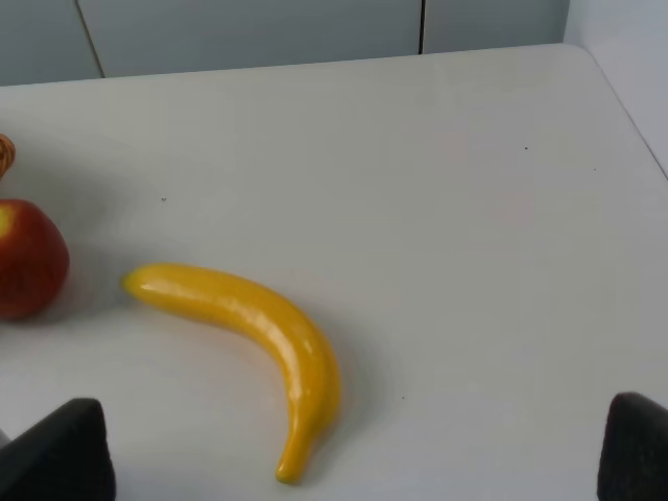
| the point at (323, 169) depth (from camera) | 21.6 inches |
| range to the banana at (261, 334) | 16.4 inches |
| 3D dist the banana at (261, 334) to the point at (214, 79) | 12.7 inches |
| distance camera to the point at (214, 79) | 25.1 inches |
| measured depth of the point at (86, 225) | 20.2 inches |
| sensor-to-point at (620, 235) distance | 19.5 inches |
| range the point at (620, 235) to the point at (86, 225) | 16.5 inches |
